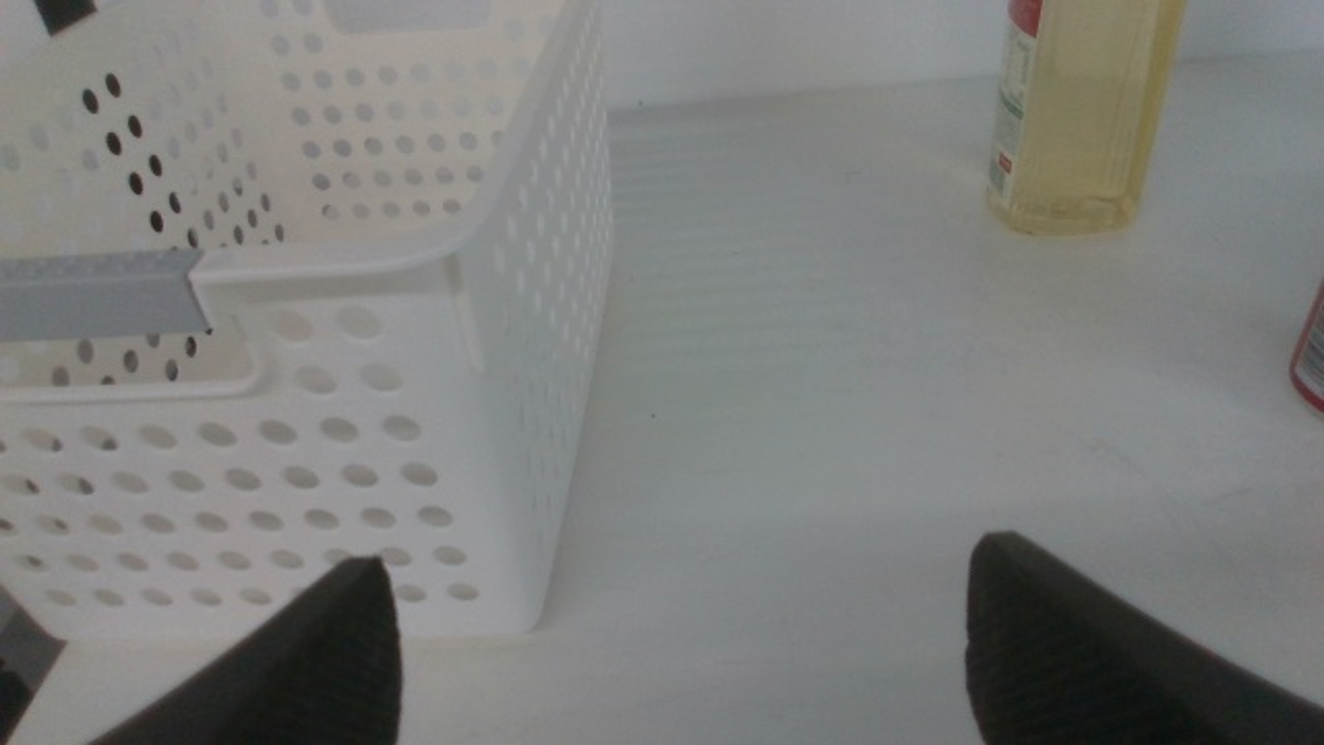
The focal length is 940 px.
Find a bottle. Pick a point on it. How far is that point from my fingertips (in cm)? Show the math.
Where the fingertips would meet: pixel (692, 615), depth ≈ 11.9 cm
Bottle: pixel (1087, 58), depth ≈ 38.0 cm
Ahead = object depth − fingertip depth = 38.0 − 11.9 = 26.1 cm
Right of the fingertips ≈ 16.8 cm
Down from the fingertips ≈ -15.7 cm
Straight-line distance = √(ahead² + right² + down²) = √(26.1² + 16.8² + (-15.7)²) = 34.8 cm
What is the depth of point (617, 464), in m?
0.342
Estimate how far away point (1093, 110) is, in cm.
39.3
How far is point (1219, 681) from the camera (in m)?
0.080
